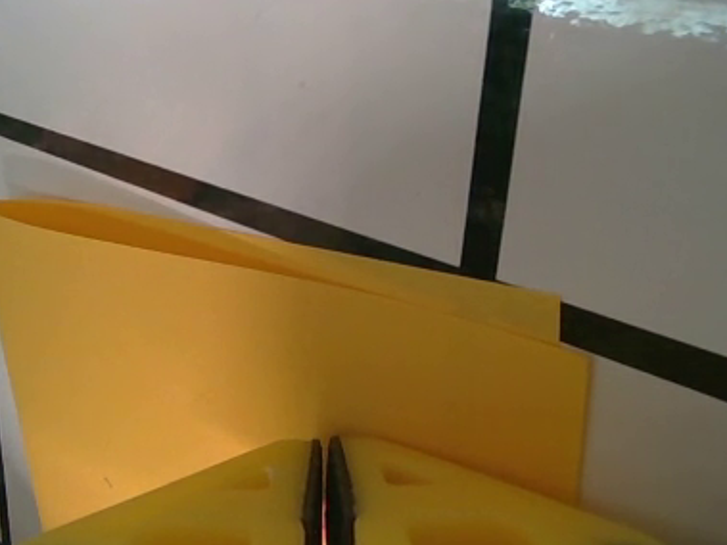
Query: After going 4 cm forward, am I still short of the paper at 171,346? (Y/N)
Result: N
